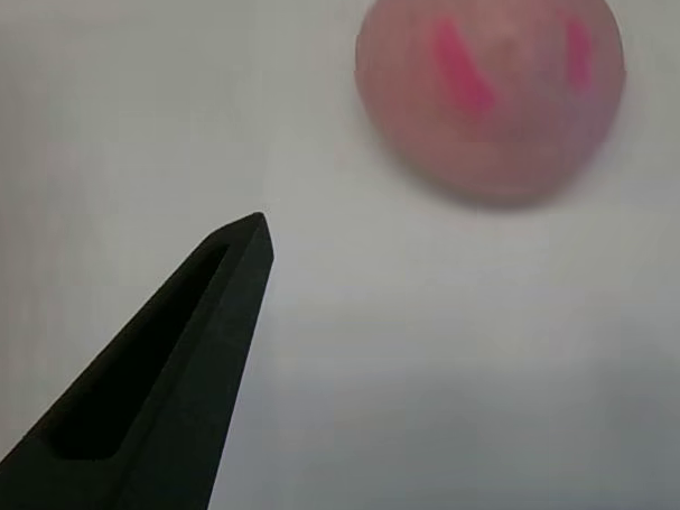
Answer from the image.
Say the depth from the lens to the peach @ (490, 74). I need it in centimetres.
approximately 15.4cm
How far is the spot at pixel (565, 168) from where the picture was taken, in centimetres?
approximately 17.6cm
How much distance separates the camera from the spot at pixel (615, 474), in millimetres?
approximately 182mm
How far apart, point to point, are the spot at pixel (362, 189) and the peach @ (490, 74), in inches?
approximately 2.2in
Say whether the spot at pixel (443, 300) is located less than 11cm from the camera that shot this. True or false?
false
